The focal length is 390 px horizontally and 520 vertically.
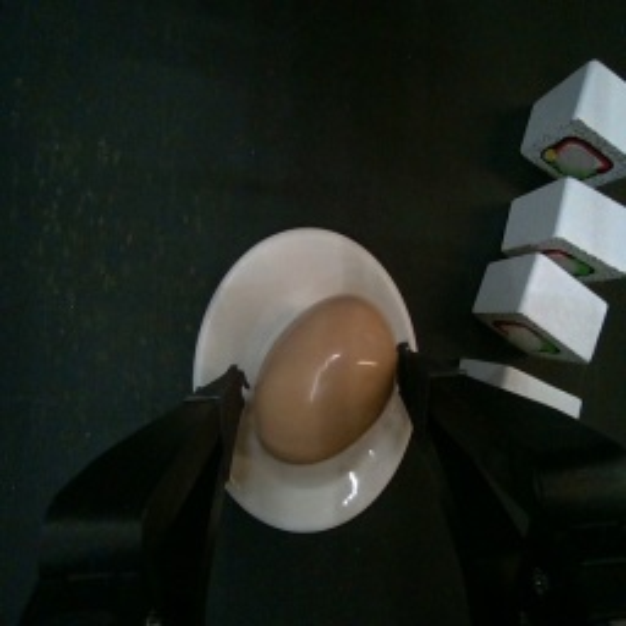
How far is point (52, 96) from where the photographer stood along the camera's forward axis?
0.173m

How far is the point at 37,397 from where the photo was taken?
0.552ft

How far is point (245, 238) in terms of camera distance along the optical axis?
0.184m

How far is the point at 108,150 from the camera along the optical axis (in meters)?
0.176

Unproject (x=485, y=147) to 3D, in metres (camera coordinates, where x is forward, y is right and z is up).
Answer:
(0.207, 0.093, 0.069)

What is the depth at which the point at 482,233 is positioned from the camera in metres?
0.205

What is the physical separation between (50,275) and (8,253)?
0.060 ft

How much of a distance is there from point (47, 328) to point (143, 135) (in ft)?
0.258

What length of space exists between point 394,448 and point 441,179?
107mm

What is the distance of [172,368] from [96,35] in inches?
4.78

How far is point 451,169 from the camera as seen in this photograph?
203 mm

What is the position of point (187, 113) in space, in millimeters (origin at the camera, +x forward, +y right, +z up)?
(181, -61, 72)

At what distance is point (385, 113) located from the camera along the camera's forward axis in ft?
0.650

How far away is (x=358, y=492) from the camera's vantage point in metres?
0.176

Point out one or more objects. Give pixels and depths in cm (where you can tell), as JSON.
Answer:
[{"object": "egg", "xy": [326, 380]}, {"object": "small plate", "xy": [257, 282], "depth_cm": 17.3}]
